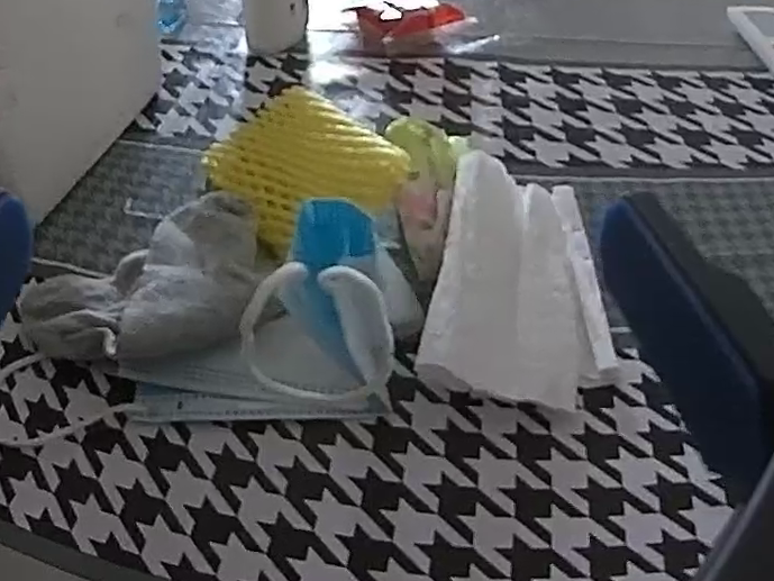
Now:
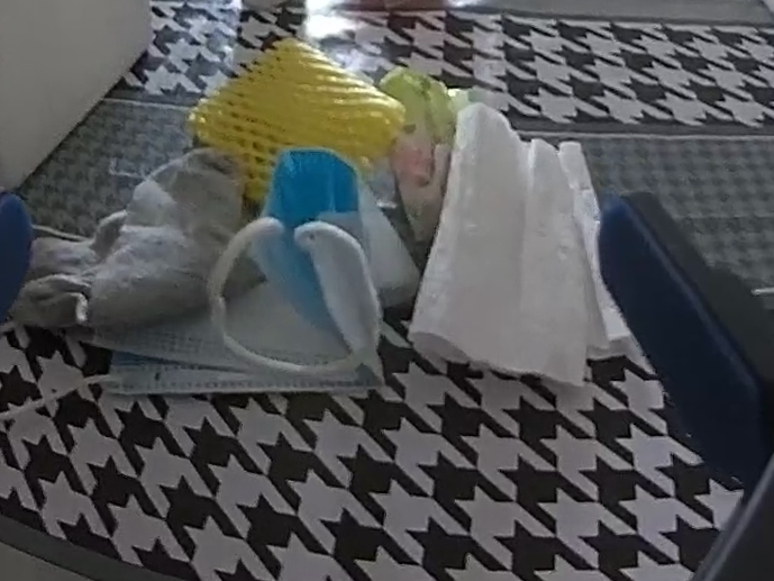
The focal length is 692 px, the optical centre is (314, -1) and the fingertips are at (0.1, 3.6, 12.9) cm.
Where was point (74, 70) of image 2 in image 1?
[91, 113]
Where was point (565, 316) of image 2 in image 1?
[559, 348]
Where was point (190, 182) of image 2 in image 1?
[206, 223]
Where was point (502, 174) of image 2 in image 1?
[500, 218]
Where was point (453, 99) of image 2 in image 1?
[453, 146]
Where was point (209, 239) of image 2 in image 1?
[227, 278]
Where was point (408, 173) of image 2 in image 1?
[412, 217]
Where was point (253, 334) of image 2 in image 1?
[273, 366]
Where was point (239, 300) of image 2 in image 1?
[260, 335]
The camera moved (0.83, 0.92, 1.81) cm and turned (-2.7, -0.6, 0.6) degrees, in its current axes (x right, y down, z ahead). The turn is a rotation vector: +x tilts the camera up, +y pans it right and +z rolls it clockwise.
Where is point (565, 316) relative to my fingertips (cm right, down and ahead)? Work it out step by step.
Same point in image 1: (559, 348)
Lens distortion: too large to triangulate
Depth by eye ≈ 20.3 cm
Right of the camera ≈ 8.4 cm
Down from the camera ≈ 10.6 cm
Offset = (right, down, depth) - fingertips = (8.4, 10.6, 20.3) - (0.1, 3.6, 12.9) = (8.3, 7.0, 7.4) cm
Would the fingertips close on that exact spot? no
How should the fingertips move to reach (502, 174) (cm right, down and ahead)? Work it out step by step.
Same point in image 1: (500, 218)
Lens distortion: too large to triangulate
Depth by eye ≈ 25.5 cm
Right of the camera ≈ 7.3 cm
Down from the camera ≈ 6.8 cm
Offset = (right, down, depth) - fingertips = (7.3, 6.8, 25.5) - (0.1, 3.6, 12.9) = (7.2, 3.2, 12.6) cm
Would the fingertips close on that exact spot? no
